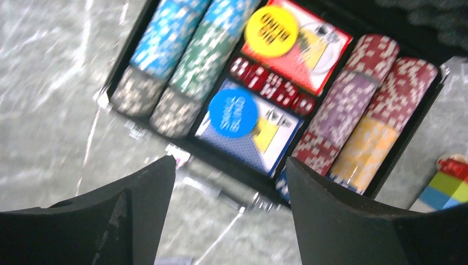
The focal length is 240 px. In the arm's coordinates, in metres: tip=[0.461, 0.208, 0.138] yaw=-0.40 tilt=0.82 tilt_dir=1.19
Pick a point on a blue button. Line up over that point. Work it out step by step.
Blue button: at (234, 112)
Where the gripper would land: (235, 144)
Offset right in the image ≈ -0.001 m
Offset up in the image ≈ 0.032 m
Image right, in the arm's axes = (cos(yaw), sin(yaw)) = (cos(-0.40), sin(-0.40)) = (0.921, -0.389)
Image up, in the arm's axes = (-sin(yaw), cos(yaw)) = (0.389, 0.921)
Move = offset right × image right + offset up × image up = -0.001 × (0.921, -0.389) + 0.032 × (0.389, 0.921) = (0.012, 0.030) m
Goal = tip + move = (0.461, 0.208) + (0.012, 0.030) = (0.473, 0.238) m
Distance to move = √(0.012² + 0.030²) = 0.032 m
Lined up to begin with (within 0.02 m)? 0.032 ≥ 0.02, so no
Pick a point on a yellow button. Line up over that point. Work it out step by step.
Yellow button: at (271, 22)
Where the gripper would land: (235, 144)
Offset right in the image ≈ 0.034 m
Offset up in the image ≈ 0.119 m
Image right, in the arm's axes = (cos(yaw), sin(yaw)) = (cos(-0.40), sin(-0.40)) = (0.921, -0.389)
Image up, in the arm's axes = (-sin(yaw), cos(yaw)) = (0.389, 0.921)
Move = offset right × image right + offset up × image up = 0.034 × (0.921, -0.389) + 0.119 × (0.389, 0.921) = (0.078, 0.096) m
Goal = tip + move = (0.461, 0.208) + (0.078, 0.096) = (0.539, 0.304) m
Distance to move = √(0.078² + 0.096²) = 0.124 m
Lined up to begin with (within 0.02 m)? 0.124 ≥ 0.02, so no
